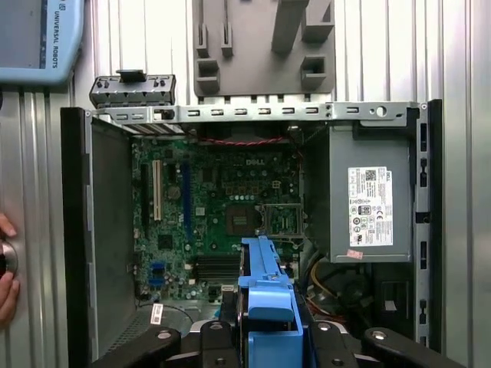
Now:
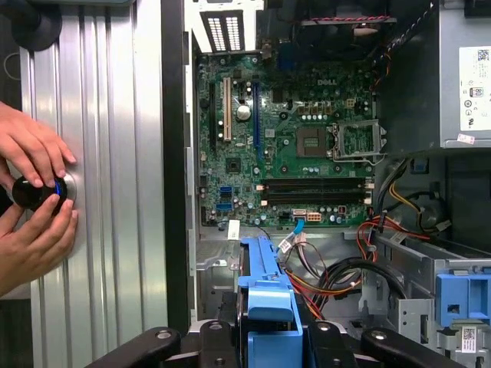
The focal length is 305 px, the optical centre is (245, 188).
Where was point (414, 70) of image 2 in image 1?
[319, 173]
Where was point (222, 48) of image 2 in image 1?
[150, 132]
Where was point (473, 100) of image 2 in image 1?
[362, 217]
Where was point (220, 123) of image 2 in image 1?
[151, 202]
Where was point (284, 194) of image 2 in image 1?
[214, 269]
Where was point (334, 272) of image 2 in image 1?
hidden
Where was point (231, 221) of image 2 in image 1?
[154, 305]
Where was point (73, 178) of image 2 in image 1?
[14, 249]
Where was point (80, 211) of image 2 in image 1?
[21, 281]
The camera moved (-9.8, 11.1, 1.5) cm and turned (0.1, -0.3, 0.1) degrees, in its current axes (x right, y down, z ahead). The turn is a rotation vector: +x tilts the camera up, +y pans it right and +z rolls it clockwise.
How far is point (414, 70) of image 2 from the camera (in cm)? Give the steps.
In image 1: (319, 173)
Lens distortion: small
Corrected for the turn = (319, 173) rotated by (-0.1, 0.3, -0.1) degrees = (321, 173)
Shift in y = 173 − 70 = 103 px
Pixels from centre = 173 − 188 = -15 px
Depth = (focal length × move down − pixels from centre × move ahead) ÷ shift = (305 × 11.1 − (-15) × 1.5) ÷ 103 = (3385.5 − (-22.5)) ÷ 103 = 3408 ÷ 103 = 33.1 cm
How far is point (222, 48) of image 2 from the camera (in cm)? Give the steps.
In image 1: (150, 132)
Lens distortion: small
Corrected for the turn = (150, 132) rotated by (-0.1, 0.3, -0.1) degrees = (152, 133)
Shift in y = 133 − 48 = 85 px
Pixels from centre = 133 − 188 = -55 px
Depth = (focal length × move down − pixels from centre × move ahead) ÷ shift = (305 × 11.1 − (-55) × 1.5) ÷ 85 = (3385.5 − (-82.5)) ÷ 85 = 3468 ÷ 85 = 40.8 cm
